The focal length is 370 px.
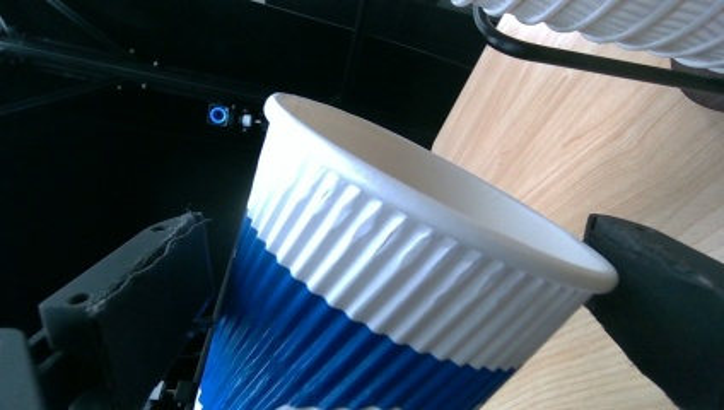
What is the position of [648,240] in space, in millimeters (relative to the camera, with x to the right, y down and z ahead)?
(68, 8, 87)

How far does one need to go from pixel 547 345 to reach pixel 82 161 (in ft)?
5.628

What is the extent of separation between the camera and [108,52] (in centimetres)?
135.7

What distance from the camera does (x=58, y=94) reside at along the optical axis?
137.2cm

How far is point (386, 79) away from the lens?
135.1 centimetres

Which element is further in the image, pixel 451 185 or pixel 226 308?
pixel 451 185

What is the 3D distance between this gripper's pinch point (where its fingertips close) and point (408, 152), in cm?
3.2

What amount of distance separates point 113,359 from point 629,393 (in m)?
0.246

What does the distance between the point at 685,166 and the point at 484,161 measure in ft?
0.815

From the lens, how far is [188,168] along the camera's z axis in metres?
1.433

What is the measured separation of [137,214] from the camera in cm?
148.0

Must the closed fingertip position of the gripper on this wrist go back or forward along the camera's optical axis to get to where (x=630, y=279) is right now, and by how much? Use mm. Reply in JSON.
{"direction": "back", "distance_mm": 26}

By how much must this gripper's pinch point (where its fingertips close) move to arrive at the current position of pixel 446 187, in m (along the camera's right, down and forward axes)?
(0.021, -0.013, 0.017)

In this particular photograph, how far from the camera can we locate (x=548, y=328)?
64 mm

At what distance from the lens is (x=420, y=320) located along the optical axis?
0.049m

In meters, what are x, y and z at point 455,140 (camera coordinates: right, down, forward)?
(0.139, -0.094, 0.548)

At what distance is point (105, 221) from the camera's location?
4.894 ft

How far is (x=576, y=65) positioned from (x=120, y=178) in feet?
5.456

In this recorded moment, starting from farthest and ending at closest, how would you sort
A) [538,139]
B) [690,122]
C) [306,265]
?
[538,139], [690,122], [306,265]

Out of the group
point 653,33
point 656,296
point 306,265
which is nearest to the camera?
point 306,265

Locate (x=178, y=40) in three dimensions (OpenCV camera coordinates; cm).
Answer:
(-64.6, -58.2, 130.4)

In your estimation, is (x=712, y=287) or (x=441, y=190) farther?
(x=441, y=190)

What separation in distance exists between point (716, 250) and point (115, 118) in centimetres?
169.5

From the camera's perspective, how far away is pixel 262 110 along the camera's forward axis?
1369mm

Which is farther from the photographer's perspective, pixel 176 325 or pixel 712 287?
pixel 176 325

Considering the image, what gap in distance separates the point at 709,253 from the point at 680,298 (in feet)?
0.467

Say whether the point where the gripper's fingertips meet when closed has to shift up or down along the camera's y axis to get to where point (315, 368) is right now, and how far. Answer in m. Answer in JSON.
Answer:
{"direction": "down", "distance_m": 0.018}
